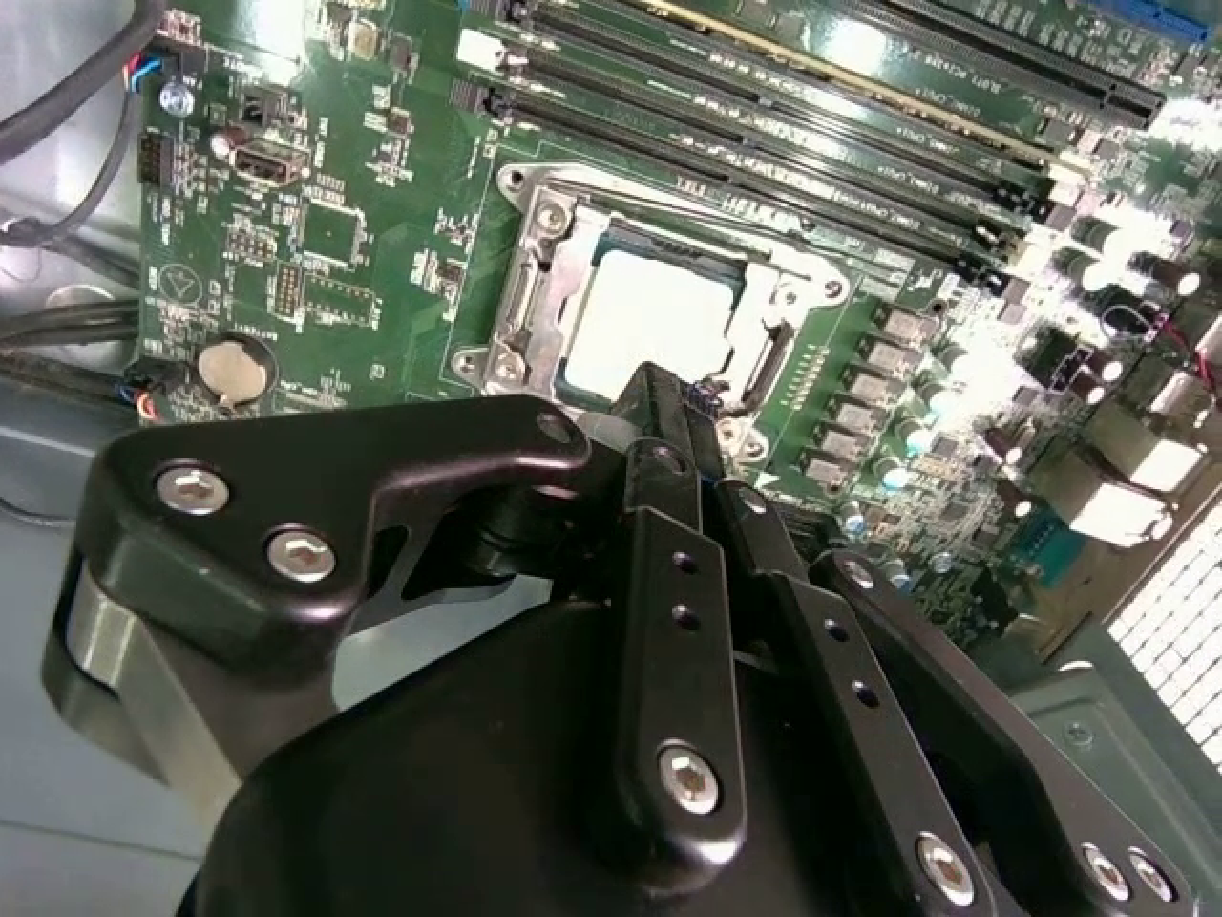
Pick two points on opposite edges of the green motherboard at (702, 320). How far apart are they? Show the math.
Actual span ≈ 28.8 cm
Opposite edges: (142, 320), (1158, 320)
Span in pixels = 1158 − 142 = 1016 px
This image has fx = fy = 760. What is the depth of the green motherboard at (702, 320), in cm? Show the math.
Distance = focal length × actual span / span in pixels = 760 × 28.8 / 1016 = 21.5 cm
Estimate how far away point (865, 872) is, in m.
0.066
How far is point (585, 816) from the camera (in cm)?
6.4
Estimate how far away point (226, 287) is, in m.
0.217
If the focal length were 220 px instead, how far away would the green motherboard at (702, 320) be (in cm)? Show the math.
Distance = focal length × actual span / span in pixels = 220 × 28.8 / 1016 = 6.2 cm
